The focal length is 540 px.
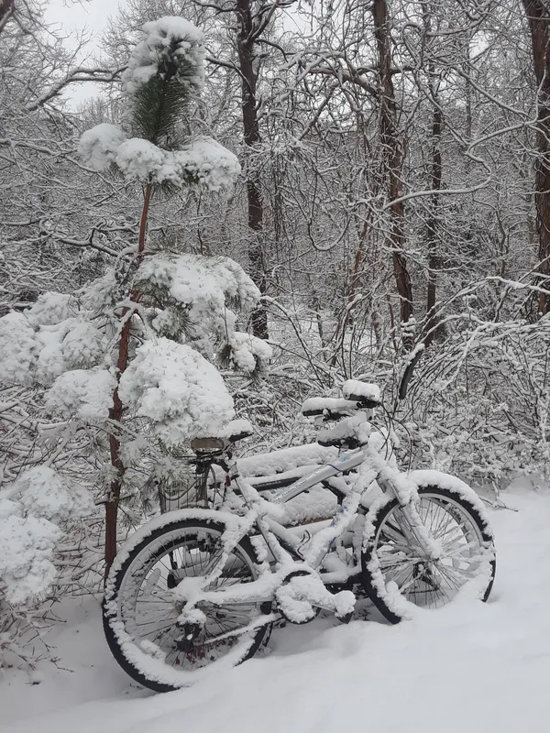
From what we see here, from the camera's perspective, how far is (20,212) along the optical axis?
6.54m

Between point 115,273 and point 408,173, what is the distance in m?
6.32

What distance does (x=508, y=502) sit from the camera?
4121 millimetres

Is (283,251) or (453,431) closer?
(453,431)

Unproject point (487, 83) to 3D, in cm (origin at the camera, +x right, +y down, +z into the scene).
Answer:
(321, -428, 816)

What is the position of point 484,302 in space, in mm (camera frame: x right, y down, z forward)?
(2656, -808, 6836)

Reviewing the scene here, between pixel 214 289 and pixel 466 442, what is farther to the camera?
pixel 466 442

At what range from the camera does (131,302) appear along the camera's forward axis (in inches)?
94.1

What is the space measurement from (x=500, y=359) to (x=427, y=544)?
2.51m

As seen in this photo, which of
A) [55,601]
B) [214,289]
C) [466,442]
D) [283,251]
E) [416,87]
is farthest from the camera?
[283,251]

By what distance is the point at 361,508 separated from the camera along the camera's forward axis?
8.92 ft

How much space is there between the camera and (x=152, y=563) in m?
2.34

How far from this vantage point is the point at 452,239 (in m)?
9.49

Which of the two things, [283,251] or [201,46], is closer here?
[201,46]

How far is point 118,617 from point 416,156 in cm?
952

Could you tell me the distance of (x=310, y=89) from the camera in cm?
673

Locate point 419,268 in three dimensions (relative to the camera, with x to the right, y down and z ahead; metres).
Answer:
(2.53, -1.73, 9.45)

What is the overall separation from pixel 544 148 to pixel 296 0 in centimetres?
346

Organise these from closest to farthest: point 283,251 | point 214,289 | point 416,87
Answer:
point 214,289 < point 416,87 < point 283,251

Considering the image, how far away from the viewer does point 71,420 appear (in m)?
2.46

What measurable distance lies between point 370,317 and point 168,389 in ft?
13.1

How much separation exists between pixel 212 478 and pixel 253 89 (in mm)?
9456

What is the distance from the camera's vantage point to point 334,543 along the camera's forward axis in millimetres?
2639
